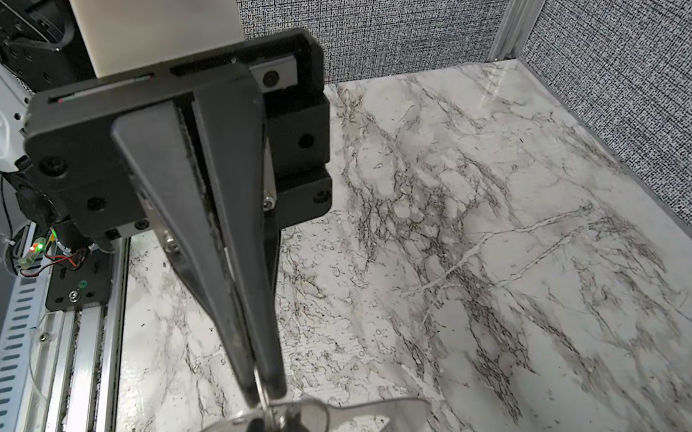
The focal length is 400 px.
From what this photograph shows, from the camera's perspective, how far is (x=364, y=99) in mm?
703

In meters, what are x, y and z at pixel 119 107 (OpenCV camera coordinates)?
(-0.067, -0.030, 0.107)

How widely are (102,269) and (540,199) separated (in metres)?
0.585

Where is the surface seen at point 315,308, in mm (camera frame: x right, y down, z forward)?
(-38, 99, 455)

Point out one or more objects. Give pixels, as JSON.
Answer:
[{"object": "keyring", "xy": [267, 410]}]

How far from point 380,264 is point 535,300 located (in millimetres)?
176

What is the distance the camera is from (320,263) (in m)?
0.492

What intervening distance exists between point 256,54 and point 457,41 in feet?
2.587

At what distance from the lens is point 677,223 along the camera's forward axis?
0.609m

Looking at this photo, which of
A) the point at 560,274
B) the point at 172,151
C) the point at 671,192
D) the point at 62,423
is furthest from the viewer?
the point at 671,192

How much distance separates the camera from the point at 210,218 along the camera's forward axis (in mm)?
98

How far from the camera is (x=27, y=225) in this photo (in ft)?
1.545

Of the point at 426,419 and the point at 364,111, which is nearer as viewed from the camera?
the point at 426,419

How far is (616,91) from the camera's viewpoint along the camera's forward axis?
687 mm

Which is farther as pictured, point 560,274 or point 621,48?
point 621,48

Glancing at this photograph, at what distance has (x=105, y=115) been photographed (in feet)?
0.344

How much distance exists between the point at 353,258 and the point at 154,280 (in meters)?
0.246

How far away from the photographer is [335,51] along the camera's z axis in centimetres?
76.0
